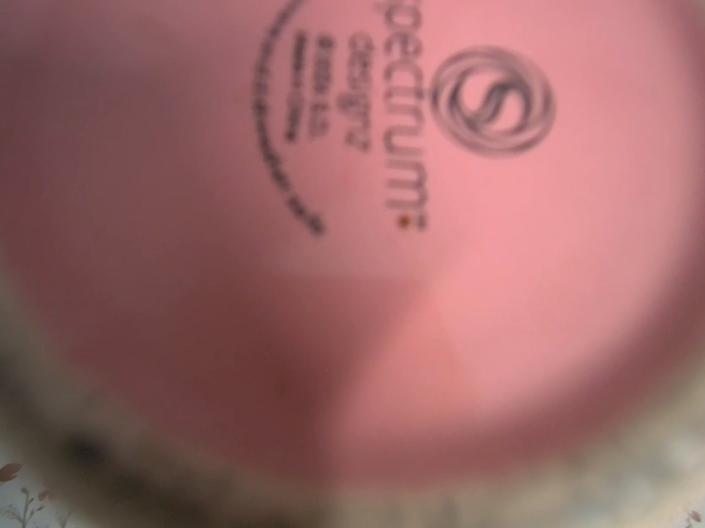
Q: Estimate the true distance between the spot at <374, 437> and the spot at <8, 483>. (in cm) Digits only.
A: 25.6
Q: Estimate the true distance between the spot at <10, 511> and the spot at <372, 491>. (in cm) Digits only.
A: 24.7
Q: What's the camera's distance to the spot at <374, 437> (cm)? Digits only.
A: 5.8
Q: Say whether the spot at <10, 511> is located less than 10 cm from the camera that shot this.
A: no
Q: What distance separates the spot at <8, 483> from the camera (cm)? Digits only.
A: 17.3
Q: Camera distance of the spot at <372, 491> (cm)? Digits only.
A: 6.5
